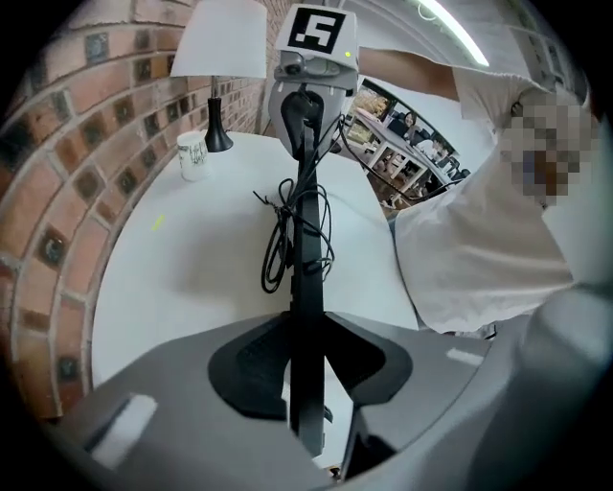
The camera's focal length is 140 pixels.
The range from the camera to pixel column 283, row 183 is 0.328m.
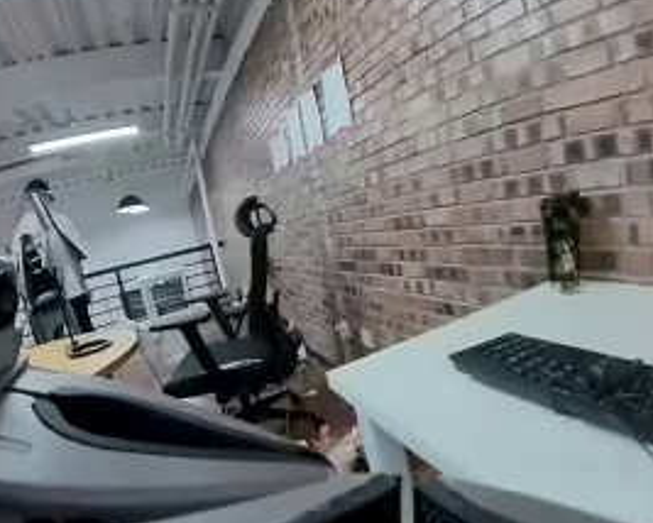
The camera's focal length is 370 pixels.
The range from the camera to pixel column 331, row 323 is 2.186m.
